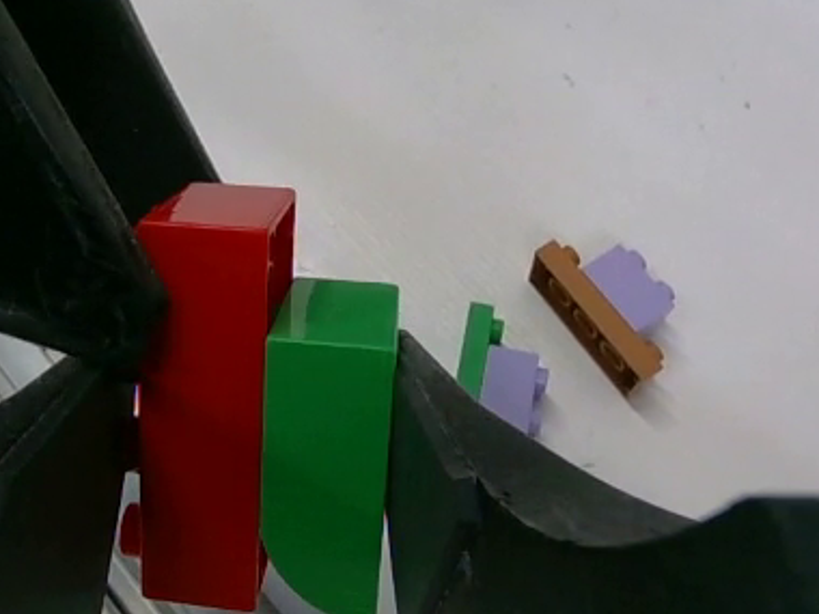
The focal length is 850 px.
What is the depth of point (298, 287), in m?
0.142
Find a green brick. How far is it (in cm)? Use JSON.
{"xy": [332, 442], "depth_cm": 12.4}
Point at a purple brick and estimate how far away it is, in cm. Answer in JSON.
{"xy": [501, 367], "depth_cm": 31.9}
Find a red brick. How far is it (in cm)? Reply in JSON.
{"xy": [214, 399], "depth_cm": 12.7}
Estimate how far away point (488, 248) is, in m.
0.372
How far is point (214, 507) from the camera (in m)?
0.131
